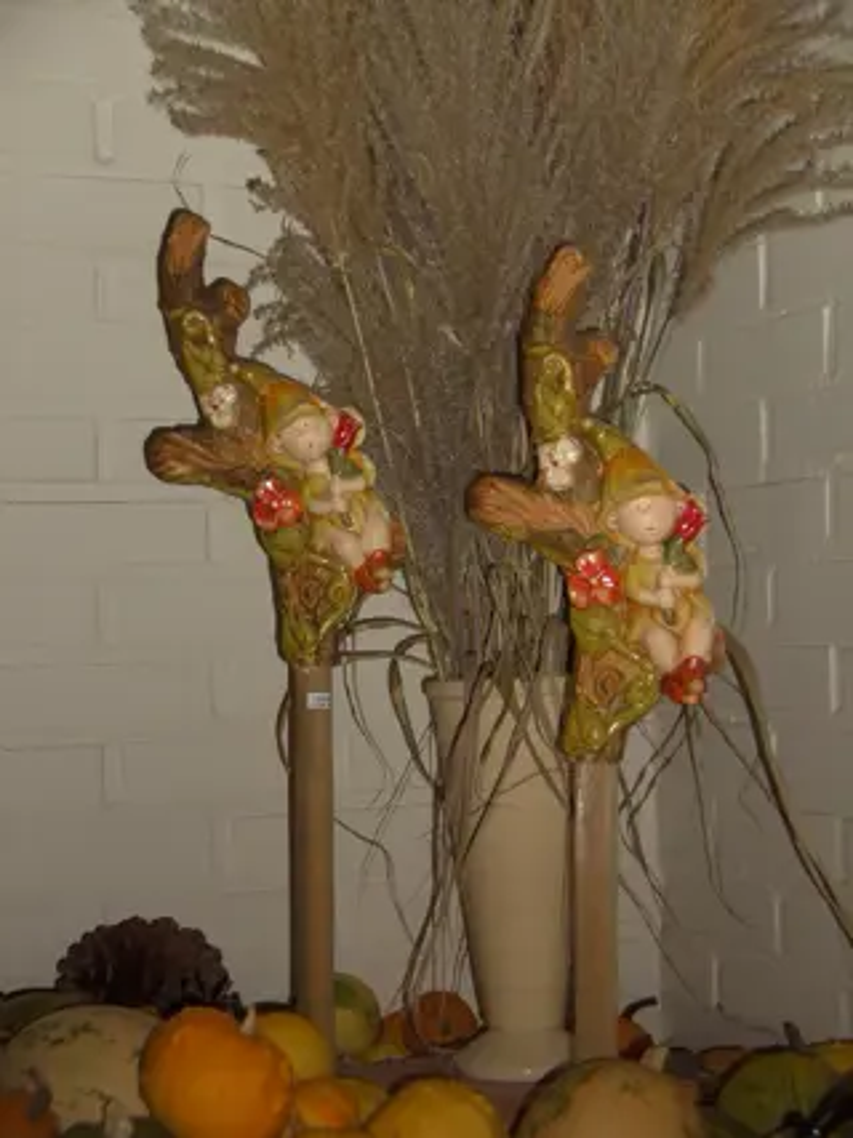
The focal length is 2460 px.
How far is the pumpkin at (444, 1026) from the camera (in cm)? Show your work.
Edge pixels: (401, 1022), (479, 1022)
Actual span ≈ 7.3 cm
Span in the image = 479 − 401 = 78 px
Depth = focal length × actual span / span in the image = 2460 × 7.3 / 78 = 230.2 cm
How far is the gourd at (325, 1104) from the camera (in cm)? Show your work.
Edge pixels: (292, 1108), (359, 1108)
Actual span ≈ 5.5 cm
Span in the image = 359 − 292 = 67 px
Depth = focal length × actual span / span in the image = 2460 × 5.5 / 67 = 201.9 cm
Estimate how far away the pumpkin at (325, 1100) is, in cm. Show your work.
Edge pixels: (292, 1108), (359, 1108)
Actual span ≈ 5.5 cm
Span in the image = 359 − 292 = 67 px
Depth = focal length × actual span / span in the image = 2460 × 5.5 / 67 = 201.9 cm
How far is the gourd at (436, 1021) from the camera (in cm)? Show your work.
Edge pixels: (401, 1022), (479, 1022)
Actual span ≈ 7.2 cm
Span in the image = 479 − 401 = 78 px
Depth = focal length × actual span / span in the image = 2460 × 7.2 / 78 = 227.1 cm
